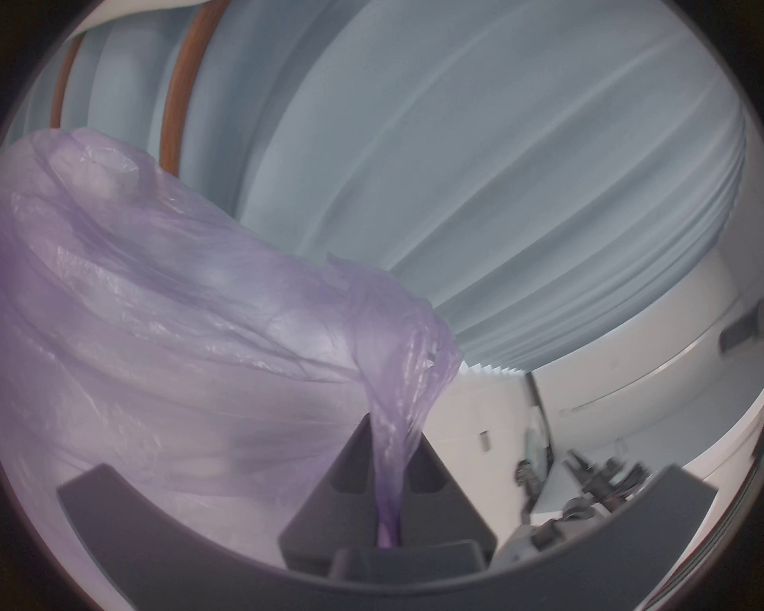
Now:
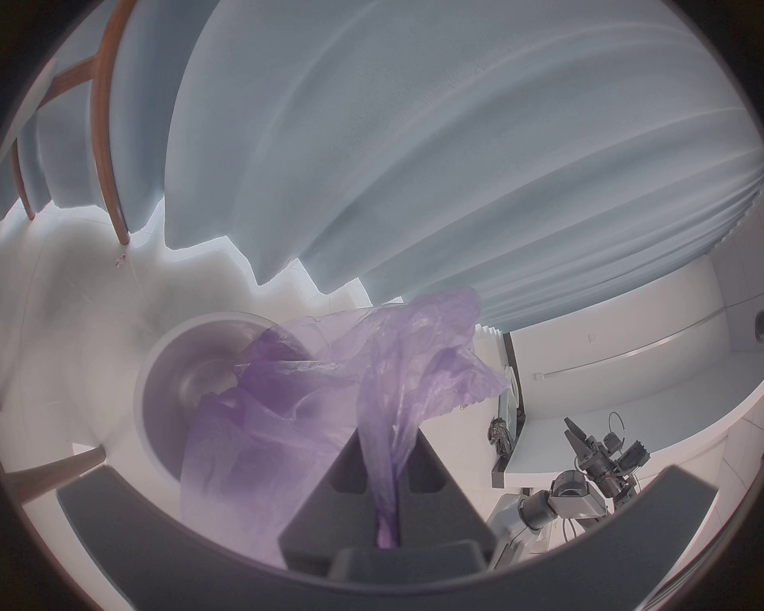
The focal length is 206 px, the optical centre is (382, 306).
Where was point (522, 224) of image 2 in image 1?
[513, 285]
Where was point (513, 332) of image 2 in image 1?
[536, 370]
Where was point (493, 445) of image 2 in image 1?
[521, 487]
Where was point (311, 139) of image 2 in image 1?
[342, 252]
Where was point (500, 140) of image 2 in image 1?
[477, 238]
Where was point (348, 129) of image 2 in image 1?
[368, 248]
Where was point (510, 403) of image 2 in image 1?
[537, 444]
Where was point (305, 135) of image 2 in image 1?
[337, 248]
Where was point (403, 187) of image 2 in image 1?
[409, 278]
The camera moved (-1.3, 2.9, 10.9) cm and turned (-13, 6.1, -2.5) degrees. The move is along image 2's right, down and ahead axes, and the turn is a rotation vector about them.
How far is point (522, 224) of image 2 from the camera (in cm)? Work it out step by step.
In image 1: (513, 285)
Lens distortion: too large to triangulate
Depth ≈ 38.4 cm
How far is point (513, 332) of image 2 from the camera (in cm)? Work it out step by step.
In image 1: (536, 370)
Lens distortion: too large to triangulate
Depth ≈ 196.9 cm
